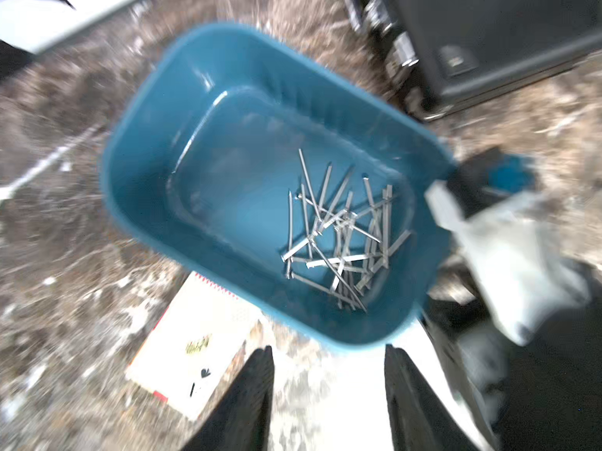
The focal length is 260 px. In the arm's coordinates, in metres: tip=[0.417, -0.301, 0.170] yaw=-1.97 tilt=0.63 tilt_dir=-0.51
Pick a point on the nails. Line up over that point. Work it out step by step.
Nails: at (339, 236)
Going straight down, the gripper lands at: (317, 299)
Offset right in the image: about 0.020 m
Offset up in the image: about 0.052 m
Image right, in the arm's axes = (cos(yaw), sin(yaw)) = (cos(-1.97), sin(-1.97)) = (-0.389, -0.921)
Image up, in the arm's axes = (-sin(yaw), cos(yaw)) = (0.921, -0.389)
Move = offset right * image right + offset up * image up = 0.020 * (-0.389, -0.921) + 0.052 * (0.921, -0.389) = (0.040, -0.039) m
Goal = tip + move = (0.417, -0.301) + (0.040, -0.039) = (0.457, -0.340) m
Distance to move = sqrt(0.040^2 + (-0.039)^2) = 0.056 m
Lined up to begin with (within 0.02 m)? 0.056 >= 0.02, so no
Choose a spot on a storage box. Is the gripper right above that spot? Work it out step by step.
Storage box: at (158, 195)
Going straight down, the gripper lands at: (317, 299)
Offset right in the image: about -0.138 m
Offset up in the image: about 0.083 m
Image right, in the arm's axes = (cos(yaw), sin(yaw)) = (cos(-1.97), sin(-1.97)) = (-0.389, -0.921)
Image up, in the arm's axes = (-sin(yaw), cos(yaw)) = (0.921, -0.389)
Move = offset right * image right + offset up * image up = -0.138 * (-0.389, -0.921) + 0.083 * (0.921, -0.389) = (0.130, 0.095) m
Goal = tip + move = (0.417, -0.301) + (0.130, 0.095) = (0.547, -0.206) m
Distance to move = sqrt(0.130^2 + 0.095^2) = 0.161 m
Lined up (within 0.02 m)? 0.161 >= 0.02, so no
